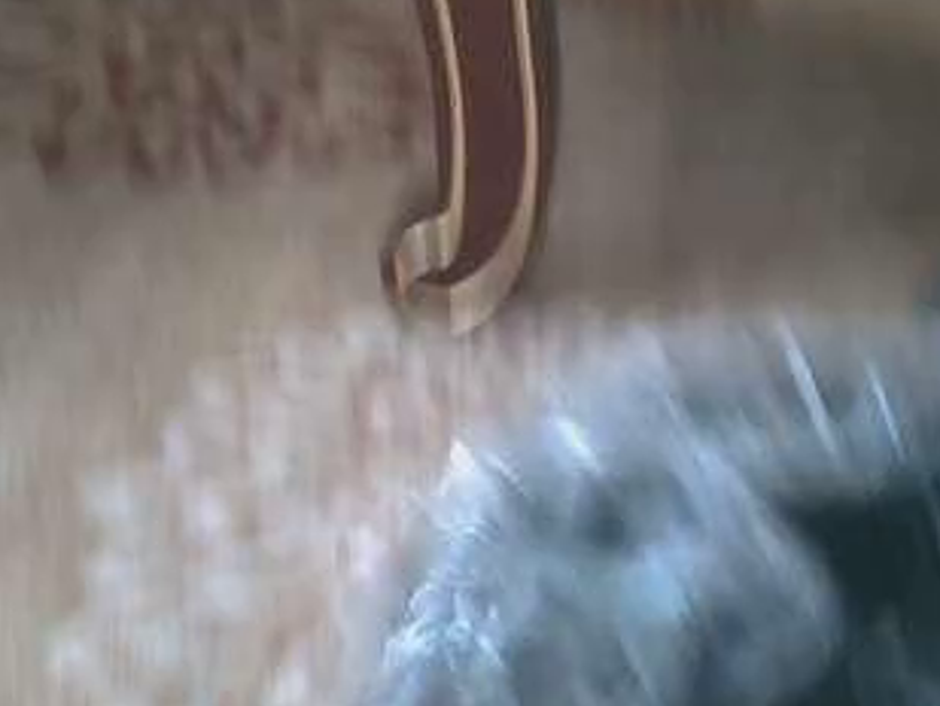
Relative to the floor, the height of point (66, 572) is 0.0 inches.
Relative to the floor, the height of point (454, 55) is 6.7 inches.
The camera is 17.9 inches above the floor.
